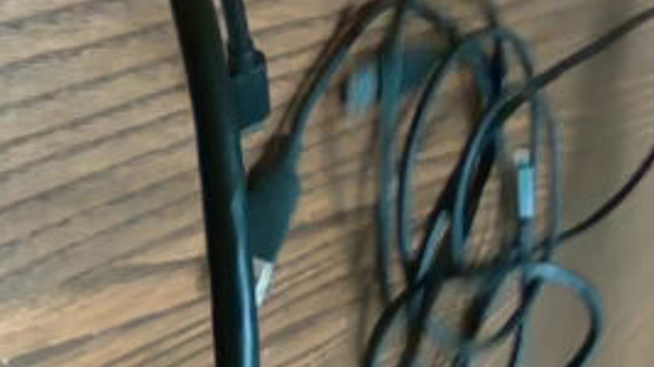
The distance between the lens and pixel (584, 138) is 45.6 centimetres.
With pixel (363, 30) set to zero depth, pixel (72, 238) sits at -8.7 centimetres.
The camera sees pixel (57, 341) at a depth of 17.2 centimetres.
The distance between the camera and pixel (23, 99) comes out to 15.8 centimetres.
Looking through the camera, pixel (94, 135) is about 17.4 centimetres away.
